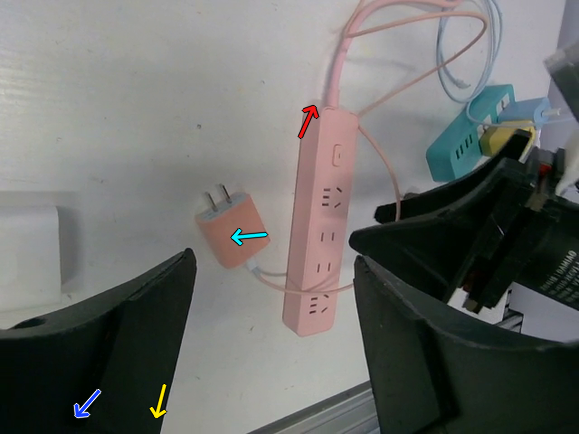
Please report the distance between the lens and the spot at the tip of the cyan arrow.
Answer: 261 mm
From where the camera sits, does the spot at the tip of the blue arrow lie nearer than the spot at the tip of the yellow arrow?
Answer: Yes
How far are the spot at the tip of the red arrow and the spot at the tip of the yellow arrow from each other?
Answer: 265 mm
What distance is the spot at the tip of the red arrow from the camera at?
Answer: 310 mm
